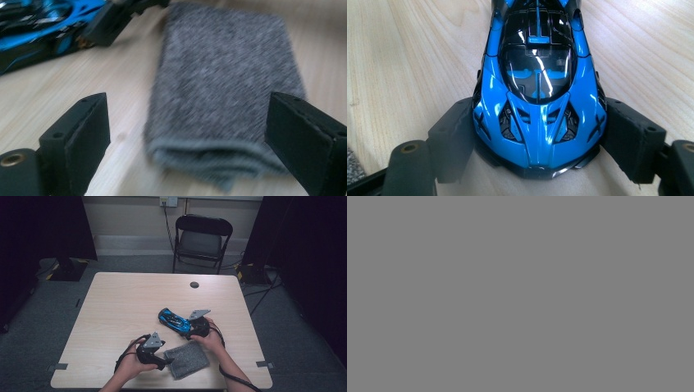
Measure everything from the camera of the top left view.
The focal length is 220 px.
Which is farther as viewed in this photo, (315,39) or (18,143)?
(315,39)

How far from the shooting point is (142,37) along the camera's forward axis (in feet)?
0.661

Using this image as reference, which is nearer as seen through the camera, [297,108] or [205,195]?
[297,108]

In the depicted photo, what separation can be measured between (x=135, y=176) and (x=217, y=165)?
1.99 inches

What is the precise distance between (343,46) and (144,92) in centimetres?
20.8

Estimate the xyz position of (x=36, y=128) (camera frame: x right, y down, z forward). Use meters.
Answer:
(-0.092, 0.020, 0.145)

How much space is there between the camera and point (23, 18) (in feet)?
0.516

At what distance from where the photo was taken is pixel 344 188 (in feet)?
0.222

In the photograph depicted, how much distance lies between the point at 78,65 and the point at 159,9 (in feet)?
0.337

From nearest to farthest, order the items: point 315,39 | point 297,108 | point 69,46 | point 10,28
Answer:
point 297,108 < point 10,28 < point 69,46 < point 315,39

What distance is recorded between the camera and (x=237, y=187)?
5.53 inches

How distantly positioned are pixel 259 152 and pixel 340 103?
0.362 ft

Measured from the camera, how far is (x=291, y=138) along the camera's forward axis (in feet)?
0.271

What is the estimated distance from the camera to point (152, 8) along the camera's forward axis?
0.225 m

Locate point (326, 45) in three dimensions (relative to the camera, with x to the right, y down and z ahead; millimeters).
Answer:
(153, -53, 224)

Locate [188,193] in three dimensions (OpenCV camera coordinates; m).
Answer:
(0.009, 0.058, 0.135)

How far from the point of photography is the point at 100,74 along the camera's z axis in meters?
0.174

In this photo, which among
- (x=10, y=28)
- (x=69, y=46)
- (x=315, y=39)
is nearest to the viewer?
(x=10, y=28)

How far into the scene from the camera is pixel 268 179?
0.146 metres

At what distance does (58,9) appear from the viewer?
6.80 inches

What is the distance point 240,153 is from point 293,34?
0.529 ft

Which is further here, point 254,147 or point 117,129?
point 117,129

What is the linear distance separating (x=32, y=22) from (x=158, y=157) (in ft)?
0.450
